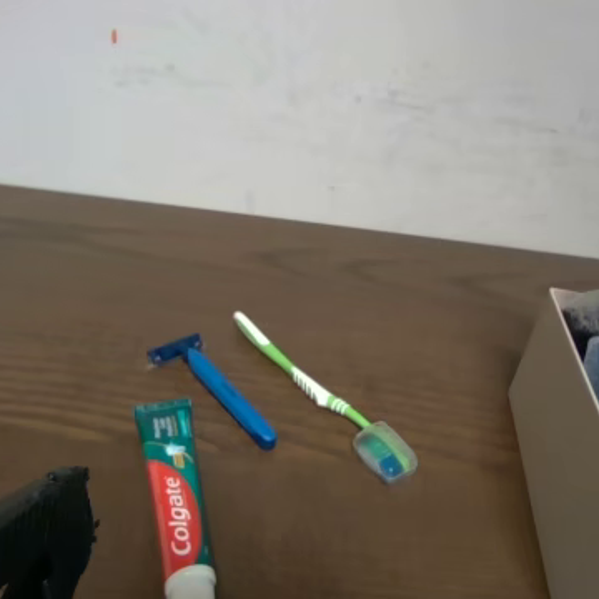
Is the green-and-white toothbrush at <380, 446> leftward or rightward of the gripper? right
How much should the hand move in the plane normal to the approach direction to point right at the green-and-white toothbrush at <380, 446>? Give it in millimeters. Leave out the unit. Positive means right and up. [24, -146]
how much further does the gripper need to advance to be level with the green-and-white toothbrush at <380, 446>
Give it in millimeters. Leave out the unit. 179
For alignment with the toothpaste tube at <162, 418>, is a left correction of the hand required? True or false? True.
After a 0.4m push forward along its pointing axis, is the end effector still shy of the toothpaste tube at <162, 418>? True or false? False.
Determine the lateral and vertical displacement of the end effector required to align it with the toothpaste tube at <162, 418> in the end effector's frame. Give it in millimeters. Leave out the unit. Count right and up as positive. [-104, -130]
